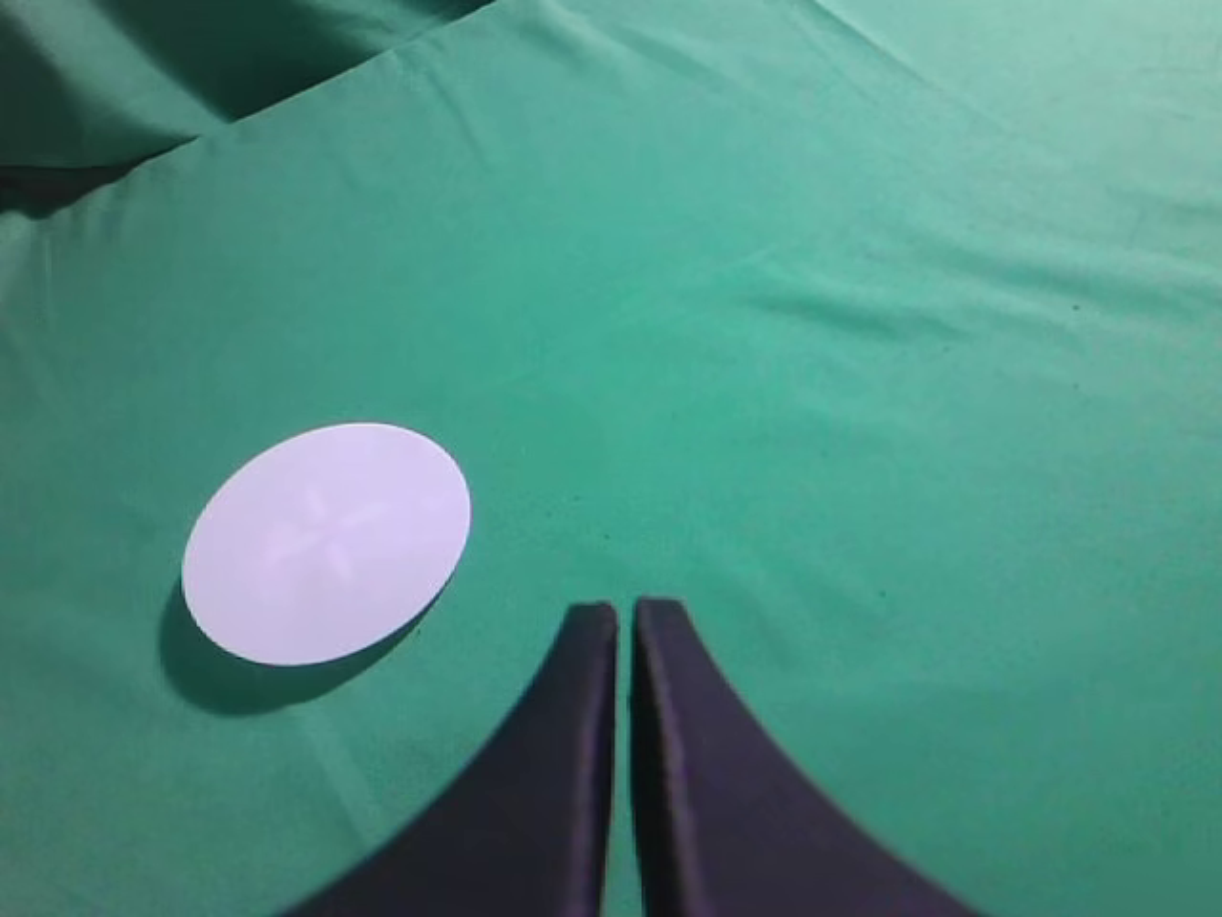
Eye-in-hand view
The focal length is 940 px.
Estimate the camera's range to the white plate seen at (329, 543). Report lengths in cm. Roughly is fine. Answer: Its depth is about 39 cm.
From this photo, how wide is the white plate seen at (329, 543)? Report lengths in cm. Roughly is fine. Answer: 12 cm or so.
